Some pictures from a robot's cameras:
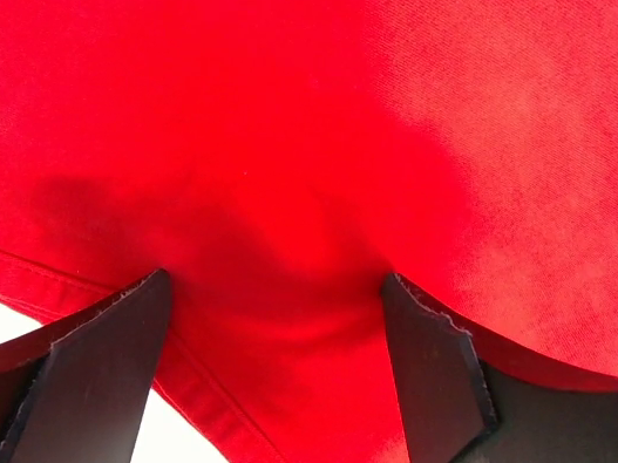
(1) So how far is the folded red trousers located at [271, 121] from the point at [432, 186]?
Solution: The folded red trousers located at [271, 121] and the point at [432, 186] are 54 mm apart.
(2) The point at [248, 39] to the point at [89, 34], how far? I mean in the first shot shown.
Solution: Taking depth into account, the point at [248, 39] and the point at [89, 34] are 43 mm apart.
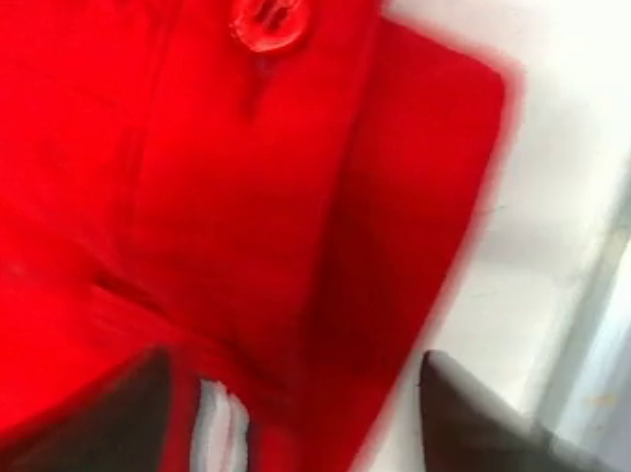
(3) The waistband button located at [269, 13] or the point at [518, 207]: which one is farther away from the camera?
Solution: Depth comparison of the waistband button located at [269, 13] and the point at [518, 207]: the farther is the point at [518, 207].
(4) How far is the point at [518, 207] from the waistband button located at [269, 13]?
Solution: Measured in 3D, the distance from the point at [518, 207] to the waistband button located at [269, 13] is 79 mm.
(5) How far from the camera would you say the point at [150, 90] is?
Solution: Relative to the camera, the point at [150, 90] sits at a depth of 172 mm.
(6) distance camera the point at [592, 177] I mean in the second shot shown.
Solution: The picture puts the point at [592, 177] at a depth of 185 mm.
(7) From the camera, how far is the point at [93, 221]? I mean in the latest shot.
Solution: From where the picture was taken, the point at [93, 221] is about 180 mm away.
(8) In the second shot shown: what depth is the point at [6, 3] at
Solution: The distance from the camera to the point at [6, 3] is 171 mm.
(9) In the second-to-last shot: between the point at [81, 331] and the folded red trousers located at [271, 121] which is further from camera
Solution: Of the point at [81, 331] and the folded red trousers located at [271, 121], the more remote from the camera is the folded red trousers located at [271, 121].
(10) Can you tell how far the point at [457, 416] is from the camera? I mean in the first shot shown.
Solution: Along the camera's viewing axis, the point at [457, 416] is 85 mm out.
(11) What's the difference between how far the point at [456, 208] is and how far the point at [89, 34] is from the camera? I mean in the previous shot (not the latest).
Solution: Relative to the point at [89, 34], the point at [456, 208] is further back by 26 mm.
